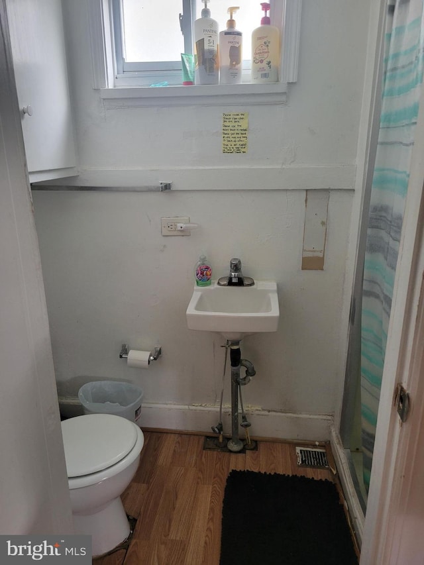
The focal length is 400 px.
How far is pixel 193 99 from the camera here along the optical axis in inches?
67.0

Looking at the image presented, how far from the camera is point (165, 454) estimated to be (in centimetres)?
199

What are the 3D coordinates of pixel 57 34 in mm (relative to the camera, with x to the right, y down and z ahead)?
(-620, -992, 1604)

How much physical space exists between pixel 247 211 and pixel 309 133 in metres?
0.41

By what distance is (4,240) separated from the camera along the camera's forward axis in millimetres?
625

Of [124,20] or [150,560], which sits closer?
[150,560]

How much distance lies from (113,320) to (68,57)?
1200mm

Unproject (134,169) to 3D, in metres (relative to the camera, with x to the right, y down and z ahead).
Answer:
(-0.35, -0.51, 1.80)

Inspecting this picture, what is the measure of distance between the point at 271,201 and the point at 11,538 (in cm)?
149

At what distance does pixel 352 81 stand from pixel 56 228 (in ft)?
4.79

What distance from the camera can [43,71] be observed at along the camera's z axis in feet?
4.92

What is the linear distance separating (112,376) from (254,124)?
143 centimetres

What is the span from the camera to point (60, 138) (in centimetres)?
165

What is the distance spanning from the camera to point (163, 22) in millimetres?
1801

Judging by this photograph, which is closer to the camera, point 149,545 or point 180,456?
point 149,545

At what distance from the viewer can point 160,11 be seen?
5.86 feet

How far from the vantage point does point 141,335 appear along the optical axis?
2.04 m

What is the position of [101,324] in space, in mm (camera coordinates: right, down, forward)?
(-567, 217, 2047)

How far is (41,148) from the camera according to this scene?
1501 mm

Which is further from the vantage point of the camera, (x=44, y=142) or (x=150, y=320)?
(x=150, y=320)

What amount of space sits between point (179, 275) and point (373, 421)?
103 cm
